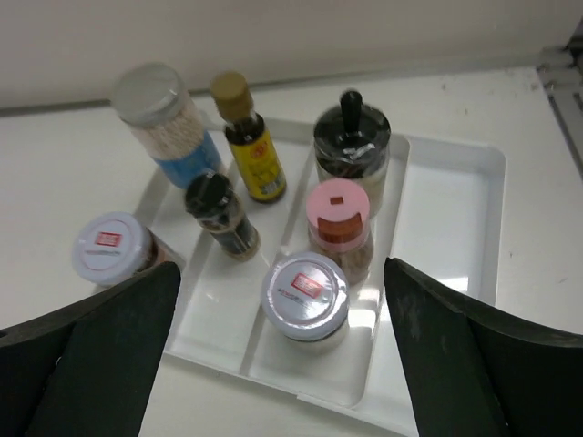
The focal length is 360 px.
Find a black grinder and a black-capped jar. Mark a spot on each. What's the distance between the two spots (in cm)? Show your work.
Black grinder: pixel (220, 218), depth ~ 28.2 cm
Black-capped jar: pixel (351, 147), depth ~ 26.9 cm
Gap in the image plane ~ 11.3 cm
Depth gap = 28.2 - 26.9 = 1.3 cm
Straight-line distance = sqrt(gap in the image plane**2 + depth gap**2) = sqrt(11.3**2 + 1.3**2) = 11.4 cm
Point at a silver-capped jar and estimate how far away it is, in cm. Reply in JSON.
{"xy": [159, 113], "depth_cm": 27.3}
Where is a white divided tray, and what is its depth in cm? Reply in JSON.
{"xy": [446, 201], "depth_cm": 36.2}
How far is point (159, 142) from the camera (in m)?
0.298
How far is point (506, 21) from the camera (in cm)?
41.1
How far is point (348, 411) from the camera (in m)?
0.278
